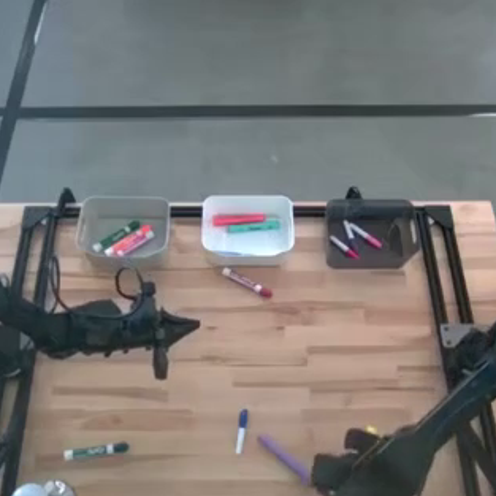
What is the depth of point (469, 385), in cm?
64.1
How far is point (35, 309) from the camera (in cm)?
81.0
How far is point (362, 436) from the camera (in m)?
0.871
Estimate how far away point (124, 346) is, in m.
0.901
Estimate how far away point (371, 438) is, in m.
0.872
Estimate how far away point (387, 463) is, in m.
0.680
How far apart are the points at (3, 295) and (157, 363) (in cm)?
27.0
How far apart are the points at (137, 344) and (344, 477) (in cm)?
41.4
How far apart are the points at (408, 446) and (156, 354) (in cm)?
42.6
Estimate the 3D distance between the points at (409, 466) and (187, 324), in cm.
44.9
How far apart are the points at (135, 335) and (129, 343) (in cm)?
2.4
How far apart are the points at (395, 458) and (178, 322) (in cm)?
44.3
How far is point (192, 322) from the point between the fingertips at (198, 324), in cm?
1.5
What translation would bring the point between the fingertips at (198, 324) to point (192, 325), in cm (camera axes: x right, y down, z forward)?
-1.1, 0.2, -1.4
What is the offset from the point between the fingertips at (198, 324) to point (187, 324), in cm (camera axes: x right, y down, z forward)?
-2.0, -0.1, -1.5
